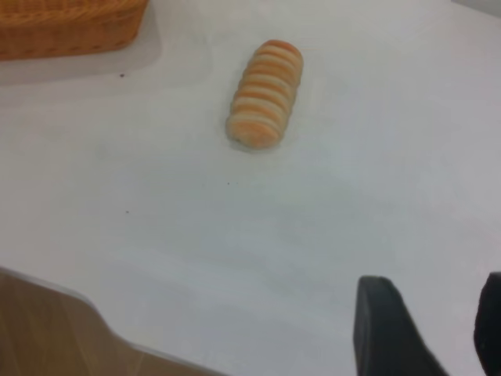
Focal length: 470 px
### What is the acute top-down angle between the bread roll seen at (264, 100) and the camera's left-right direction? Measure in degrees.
74

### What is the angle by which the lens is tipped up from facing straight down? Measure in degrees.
32

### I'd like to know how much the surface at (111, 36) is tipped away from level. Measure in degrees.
70

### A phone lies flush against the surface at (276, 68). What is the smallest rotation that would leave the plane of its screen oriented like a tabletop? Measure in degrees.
2

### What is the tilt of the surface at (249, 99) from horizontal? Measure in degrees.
18

